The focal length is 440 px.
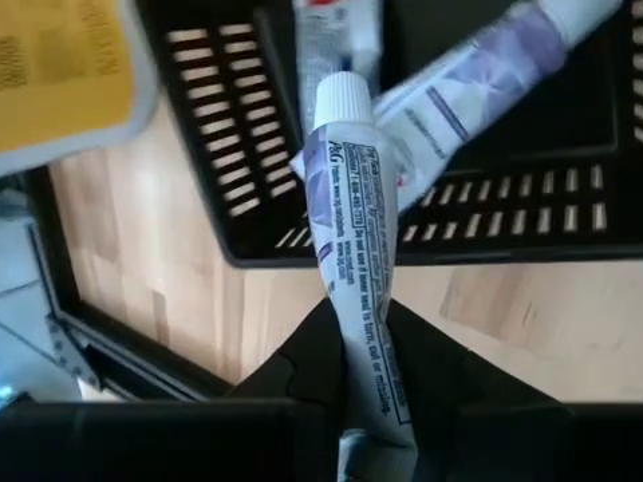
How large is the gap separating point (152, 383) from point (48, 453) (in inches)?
13.55

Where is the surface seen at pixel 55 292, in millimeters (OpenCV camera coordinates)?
(-222, 43, 359)

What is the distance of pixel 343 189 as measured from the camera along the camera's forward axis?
9.0cm

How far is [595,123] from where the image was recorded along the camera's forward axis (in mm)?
145

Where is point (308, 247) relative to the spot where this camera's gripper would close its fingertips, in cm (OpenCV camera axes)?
(-1.5, -1.8, 5.7)

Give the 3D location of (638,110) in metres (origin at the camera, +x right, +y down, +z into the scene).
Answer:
(0.096, -0.040, 0.131)

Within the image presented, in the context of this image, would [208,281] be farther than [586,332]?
Yes

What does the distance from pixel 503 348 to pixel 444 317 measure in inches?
1.15

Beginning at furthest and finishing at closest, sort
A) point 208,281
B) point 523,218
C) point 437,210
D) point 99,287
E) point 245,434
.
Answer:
point 99,287, point 208,281, point 437,210, point 523,218, point 245,434

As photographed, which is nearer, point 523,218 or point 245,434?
point 245,434

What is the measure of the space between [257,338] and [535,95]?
0.685 feet

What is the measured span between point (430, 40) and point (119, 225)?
241 millimetres

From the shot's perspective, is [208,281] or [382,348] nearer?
[382,348]

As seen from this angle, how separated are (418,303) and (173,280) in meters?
0.175

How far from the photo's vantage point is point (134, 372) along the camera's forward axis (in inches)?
13.92

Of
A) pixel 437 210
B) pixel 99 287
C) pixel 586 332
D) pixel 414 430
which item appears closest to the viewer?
pixel 414 430

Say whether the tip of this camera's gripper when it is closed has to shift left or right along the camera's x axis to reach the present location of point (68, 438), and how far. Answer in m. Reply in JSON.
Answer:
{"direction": "left", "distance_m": 0.031}

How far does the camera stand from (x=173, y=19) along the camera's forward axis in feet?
0.514

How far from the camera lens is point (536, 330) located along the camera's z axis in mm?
186

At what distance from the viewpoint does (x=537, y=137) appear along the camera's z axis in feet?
0.507

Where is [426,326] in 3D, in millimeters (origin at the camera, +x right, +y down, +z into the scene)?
(21, 17, 87)

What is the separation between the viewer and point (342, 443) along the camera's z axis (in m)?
0.080

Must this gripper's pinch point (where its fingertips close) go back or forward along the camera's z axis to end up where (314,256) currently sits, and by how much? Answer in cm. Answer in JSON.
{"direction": "forward", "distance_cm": 5.0}

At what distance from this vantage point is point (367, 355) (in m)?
0.082

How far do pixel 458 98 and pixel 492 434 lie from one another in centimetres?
9.8

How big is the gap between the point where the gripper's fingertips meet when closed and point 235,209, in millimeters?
92

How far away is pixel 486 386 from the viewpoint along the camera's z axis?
6.2 centimetres
